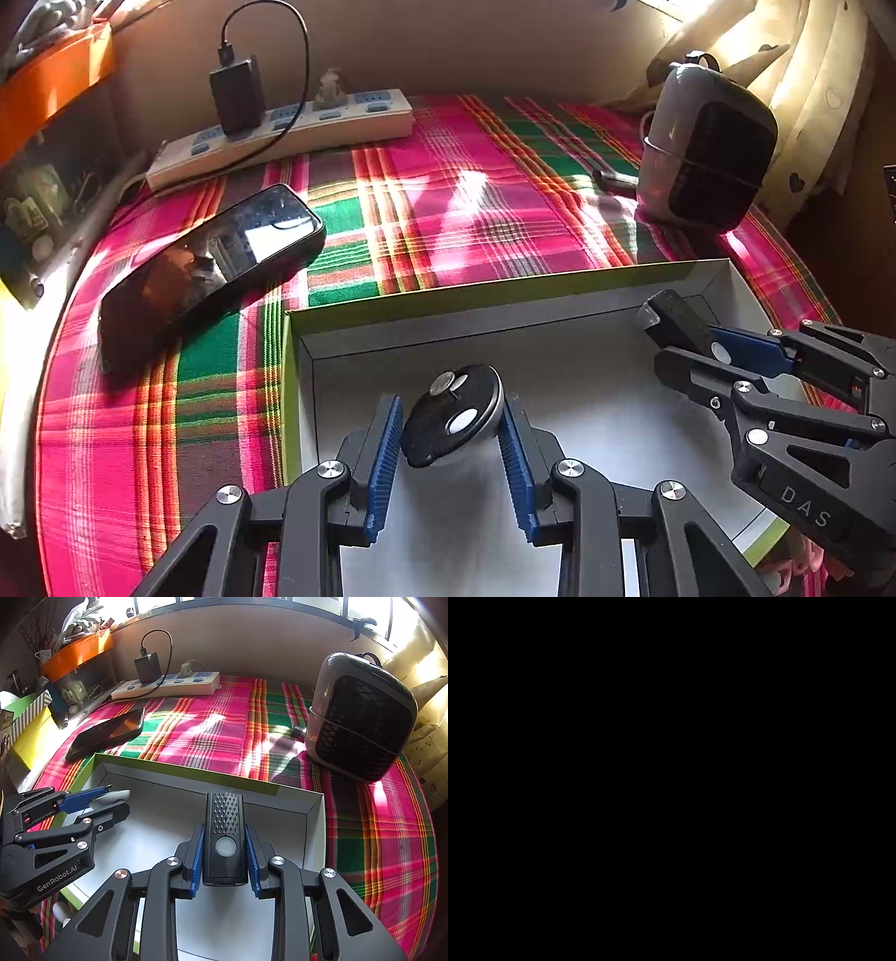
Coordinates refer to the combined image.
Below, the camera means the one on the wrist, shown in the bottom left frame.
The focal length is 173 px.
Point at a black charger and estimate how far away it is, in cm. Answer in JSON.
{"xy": [148, 668], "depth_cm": 27.6}
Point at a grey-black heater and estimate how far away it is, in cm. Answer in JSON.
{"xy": [358, 717], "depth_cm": 11.2}
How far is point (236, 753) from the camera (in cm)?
19.7
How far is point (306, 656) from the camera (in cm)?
28.8
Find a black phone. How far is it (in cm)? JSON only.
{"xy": [108, 733], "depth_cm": 22.7}
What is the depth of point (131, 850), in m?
0.133
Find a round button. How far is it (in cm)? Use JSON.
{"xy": [226, 847], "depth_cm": 10.0}
